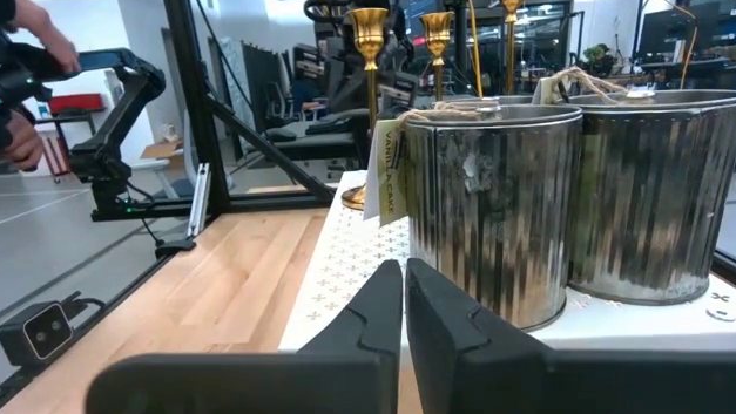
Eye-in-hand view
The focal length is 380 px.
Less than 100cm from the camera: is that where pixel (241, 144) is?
yes
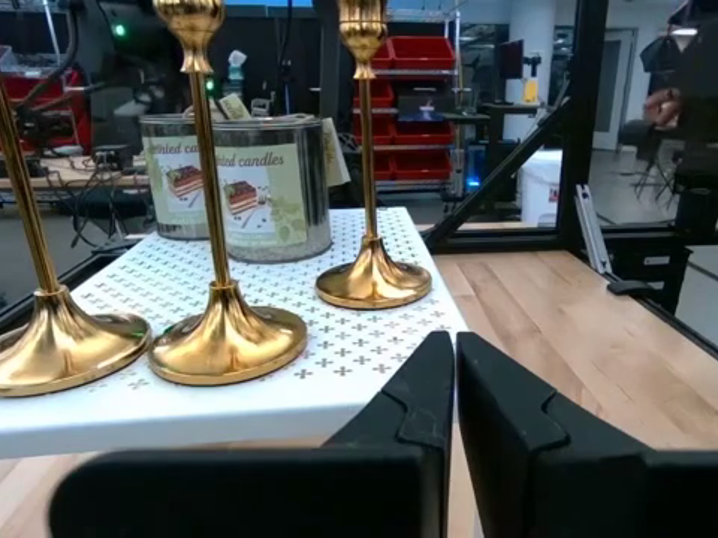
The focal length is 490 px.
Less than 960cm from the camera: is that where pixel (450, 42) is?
yes
